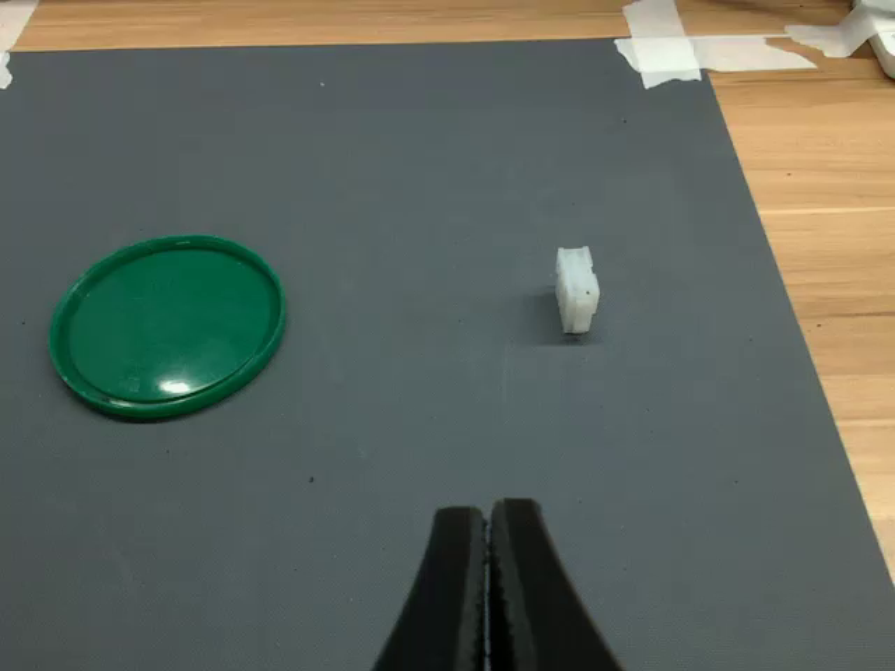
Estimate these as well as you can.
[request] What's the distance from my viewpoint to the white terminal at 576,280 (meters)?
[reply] About 0.32 m
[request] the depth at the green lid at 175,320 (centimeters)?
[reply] About 33 cm
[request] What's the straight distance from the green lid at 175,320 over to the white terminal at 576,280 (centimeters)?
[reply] About 16 cm
